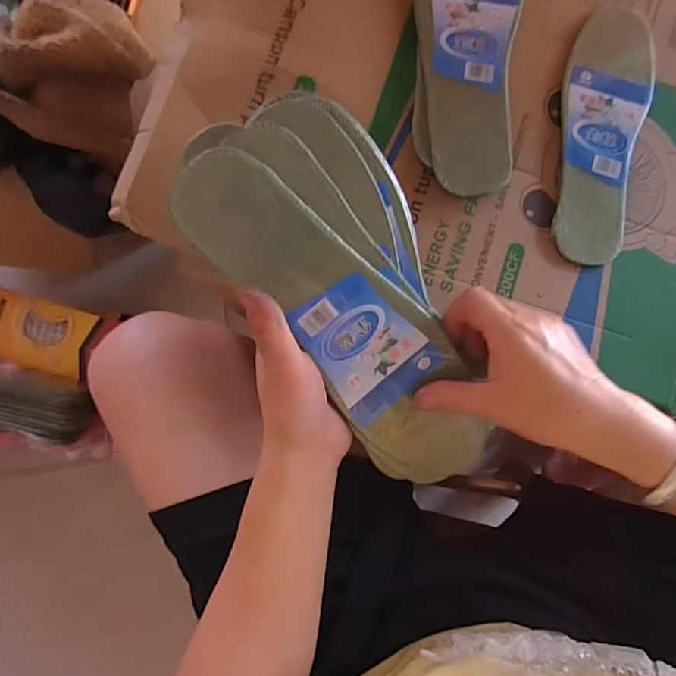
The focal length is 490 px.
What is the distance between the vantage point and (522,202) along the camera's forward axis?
389 mm

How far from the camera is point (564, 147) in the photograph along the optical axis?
384mm

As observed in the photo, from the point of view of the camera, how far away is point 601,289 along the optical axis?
38.1 cm

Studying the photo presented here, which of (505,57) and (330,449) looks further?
(505,57)

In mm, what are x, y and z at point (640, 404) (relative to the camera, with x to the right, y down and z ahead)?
(187, 41, 287)

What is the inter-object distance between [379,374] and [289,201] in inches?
4.86

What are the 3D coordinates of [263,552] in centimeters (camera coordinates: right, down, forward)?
(-4.3, 13.0, 30.4)

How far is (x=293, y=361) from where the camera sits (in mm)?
290

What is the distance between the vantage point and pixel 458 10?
389 millimetres

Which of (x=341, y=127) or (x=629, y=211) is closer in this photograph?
(x=341, y=127)

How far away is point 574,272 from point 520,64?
0.580 feet

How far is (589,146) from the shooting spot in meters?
0.383

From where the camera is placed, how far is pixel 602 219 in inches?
15.07

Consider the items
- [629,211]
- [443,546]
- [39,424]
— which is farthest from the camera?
[39,424]

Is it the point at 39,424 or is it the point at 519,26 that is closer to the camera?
the point at 519,26

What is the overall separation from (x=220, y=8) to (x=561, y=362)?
362 mm

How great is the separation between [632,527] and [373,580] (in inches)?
11.15

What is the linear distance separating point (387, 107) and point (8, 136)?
0.423 meters

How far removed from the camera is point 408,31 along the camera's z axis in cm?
39.9

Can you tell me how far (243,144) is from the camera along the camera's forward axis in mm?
287

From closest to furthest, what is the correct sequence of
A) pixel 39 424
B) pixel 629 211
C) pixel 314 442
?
pixel 314 442 < pixel 629 211 < pixel 39 424

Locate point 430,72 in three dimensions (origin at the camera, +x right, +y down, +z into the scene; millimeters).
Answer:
(76, -212, 389)

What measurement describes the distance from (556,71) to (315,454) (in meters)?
0.362
